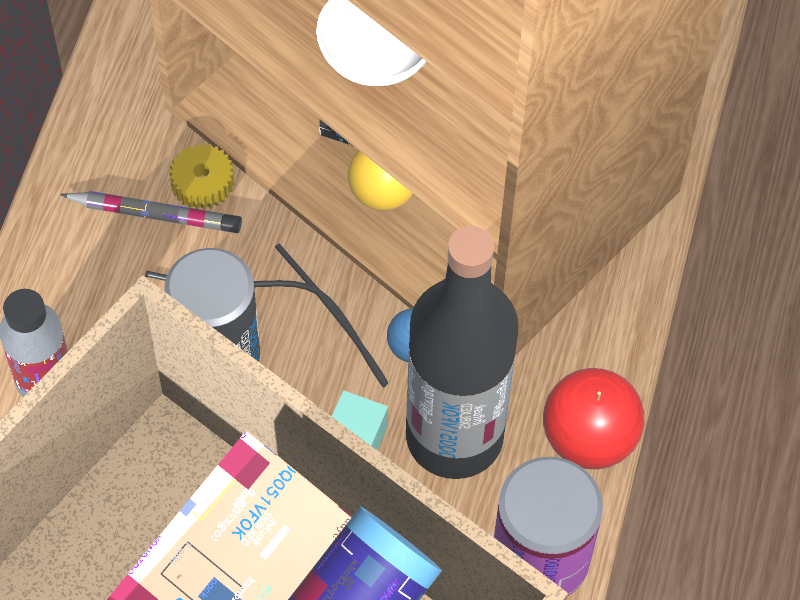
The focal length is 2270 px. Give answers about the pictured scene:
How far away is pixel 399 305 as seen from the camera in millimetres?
1802

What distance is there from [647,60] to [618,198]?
18.7 cm

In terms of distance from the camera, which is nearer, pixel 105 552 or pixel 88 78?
pixel 105 552

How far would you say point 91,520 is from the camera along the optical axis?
1.711 metres

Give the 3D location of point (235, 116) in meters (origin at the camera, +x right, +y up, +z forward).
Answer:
(-0.136, 0.151, 1.870)

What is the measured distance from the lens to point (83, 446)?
169.0 cm

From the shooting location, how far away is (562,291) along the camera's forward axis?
5.806 ft

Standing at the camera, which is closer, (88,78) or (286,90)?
(286,90)

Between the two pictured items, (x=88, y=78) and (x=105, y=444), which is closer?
(x=105, y=444)

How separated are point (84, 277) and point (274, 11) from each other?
275mm

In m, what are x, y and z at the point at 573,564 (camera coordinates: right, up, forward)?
(0.124, -0.190, 1.626)

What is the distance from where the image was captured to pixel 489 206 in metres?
1.627

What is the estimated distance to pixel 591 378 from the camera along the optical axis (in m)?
1.700

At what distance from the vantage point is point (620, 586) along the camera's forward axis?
2.608 metres

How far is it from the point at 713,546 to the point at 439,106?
1.110m

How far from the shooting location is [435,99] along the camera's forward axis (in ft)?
5.471

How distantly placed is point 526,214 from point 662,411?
118.0 centimetres

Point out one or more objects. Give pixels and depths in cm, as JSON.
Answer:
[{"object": "bowl", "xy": [363, 47], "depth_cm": 168.3}, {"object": "gear", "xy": [201, 166], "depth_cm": 184.1}]
